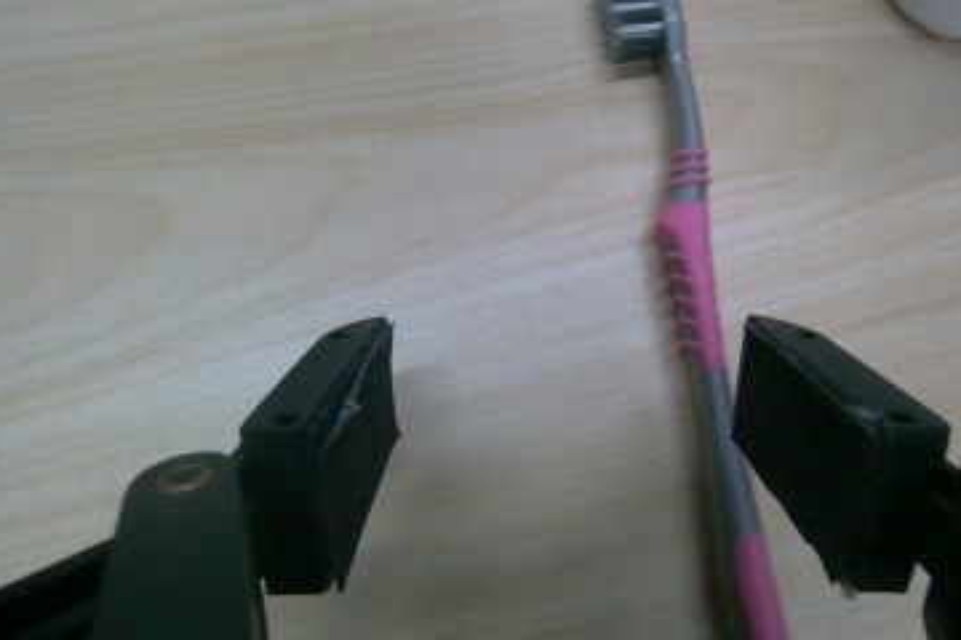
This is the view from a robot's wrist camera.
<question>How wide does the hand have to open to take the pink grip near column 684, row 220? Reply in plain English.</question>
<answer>Roughly 1.0 cm.</answer>
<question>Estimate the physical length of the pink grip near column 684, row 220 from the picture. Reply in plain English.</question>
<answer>Roughly 3.2 cm.</answer>
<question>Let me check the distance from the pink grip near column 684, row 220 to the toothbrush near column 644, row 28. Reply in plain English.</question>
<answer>Just about 4.9 cm.</answer>
